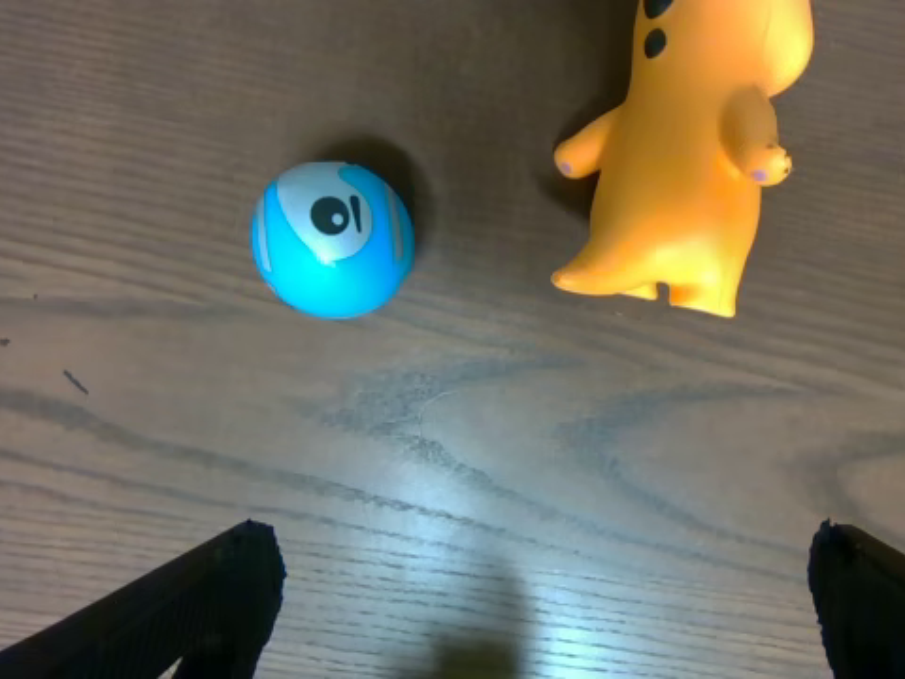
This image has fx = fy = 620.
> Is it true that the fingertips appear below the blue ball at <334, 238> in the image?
Yep.
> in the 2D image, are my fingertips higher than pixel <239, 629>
Yep.
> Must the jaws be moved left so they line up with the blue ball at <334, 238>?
Yep.
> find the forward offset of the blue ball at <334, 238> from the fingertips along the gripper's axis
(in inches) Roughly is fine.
5 inches.
